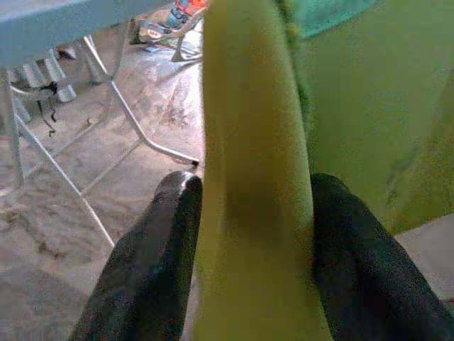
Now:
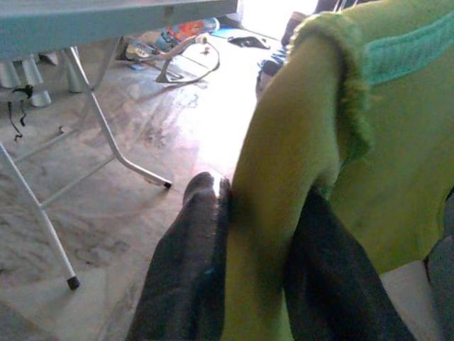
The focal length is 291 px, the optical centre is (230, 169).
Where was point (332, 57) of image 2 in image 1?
moved
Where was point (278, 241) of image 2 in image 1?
moved
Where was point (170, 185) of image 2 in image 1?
[198, 163]
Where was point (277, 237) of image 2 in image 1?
moved
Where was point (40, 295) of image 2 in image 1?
[93, 274]
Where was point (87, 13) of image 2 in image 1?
[94, 1]
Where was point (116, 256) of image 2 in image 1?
hidden
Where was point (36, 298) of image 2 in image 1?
[90, 276]
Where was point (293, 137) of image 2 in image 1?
moved
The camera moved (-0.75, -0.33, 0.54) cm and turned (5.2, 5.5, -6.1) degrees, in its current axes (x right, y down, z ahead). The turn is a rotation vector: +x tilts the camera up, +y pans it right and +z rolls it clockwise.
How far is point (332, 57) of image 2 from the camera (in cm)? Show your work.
Match in image 1: it moved, so can't triangulate
Estimated depth ≈ 7.0 cm
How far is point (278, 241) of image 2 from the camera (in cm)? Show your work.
Match in image 1: it moved, so can't triangulate
Estimated depth ≈ 6.8 cm
